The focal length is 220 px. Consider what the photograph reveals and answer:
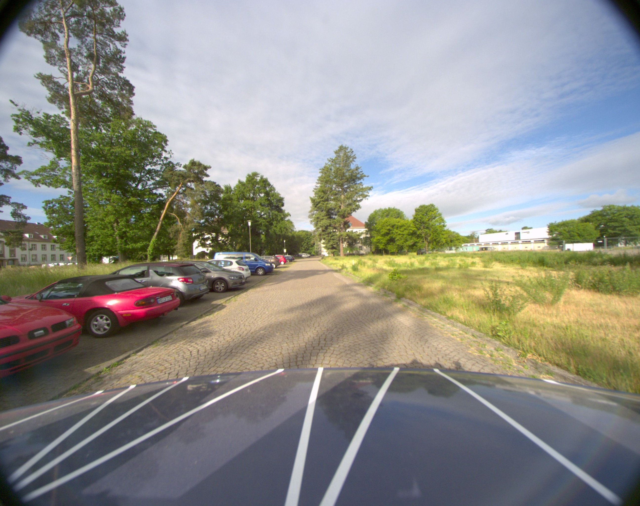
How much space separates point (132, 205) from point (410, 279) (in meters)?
46.4

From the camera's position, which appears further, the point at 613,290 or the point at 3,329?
the point at 613,290

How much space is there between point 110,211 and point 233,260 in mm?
36872

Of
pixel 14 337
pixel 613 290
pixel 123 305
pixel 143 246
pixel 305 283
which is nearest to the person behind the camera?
pixel 14 337

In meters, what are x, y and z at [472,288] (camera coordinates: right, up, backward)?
(6.07, -1.34, -9.03)

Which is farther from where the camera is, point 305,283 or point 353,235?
point 353,235

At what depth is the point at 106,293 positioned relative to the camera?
4.94 m

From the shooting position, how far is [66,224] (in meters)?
53.9

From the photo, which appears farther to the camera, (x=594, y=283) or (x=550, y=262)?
(x=550, y=262)

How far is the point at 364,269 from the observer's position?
1875 cm

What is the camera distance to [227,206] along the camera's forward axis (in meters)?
54.7

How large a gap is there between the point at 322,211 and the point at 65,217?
5766cm

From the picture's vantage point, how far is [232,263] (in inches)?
517

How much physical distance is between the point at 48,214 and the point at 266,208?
4559 cm

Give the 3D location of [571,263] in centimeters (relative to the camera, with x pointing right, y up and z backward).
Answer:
(1514, -45, -1360)

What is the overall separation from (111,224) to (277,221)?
37592 mm

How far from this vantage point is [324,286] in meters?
11.7

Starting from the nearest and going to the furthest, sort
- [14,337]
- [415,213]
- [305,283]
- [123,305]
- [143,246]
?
[14,337]
[123,305]
[305,283]
[143,246]
[415,213]

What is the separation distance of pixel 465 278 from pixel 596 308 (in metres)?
6.76

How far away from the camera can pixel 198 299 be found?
25.2 feet

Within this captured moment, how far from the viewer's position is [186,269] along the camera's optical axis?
7.79m

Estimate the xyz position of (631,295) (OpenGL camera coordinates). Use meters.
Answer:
(8.26, -1.07, -5.98)

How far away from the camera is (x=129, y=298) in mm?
5105
